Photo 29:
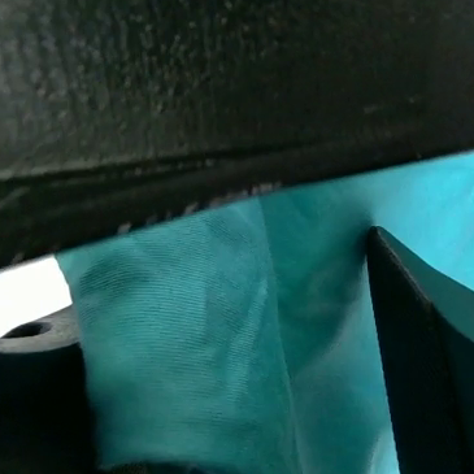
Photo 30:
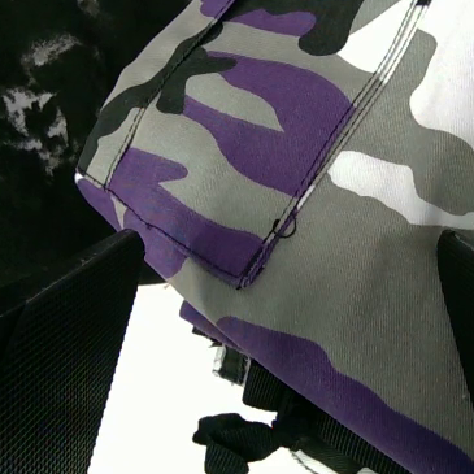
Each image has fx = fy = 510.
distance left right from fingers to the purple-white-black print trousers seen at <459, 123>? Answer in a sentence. The lateral shift required before the jaws line up with the purple-white-black print trousers seen at <459, 123> is 5.0 cm right.
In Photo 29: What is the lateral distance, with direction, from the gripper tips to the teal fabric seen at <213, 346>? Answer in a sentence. The lateral move that lines the hand up with the teal fabric seen at <213, 346> is 1.1 cm left.
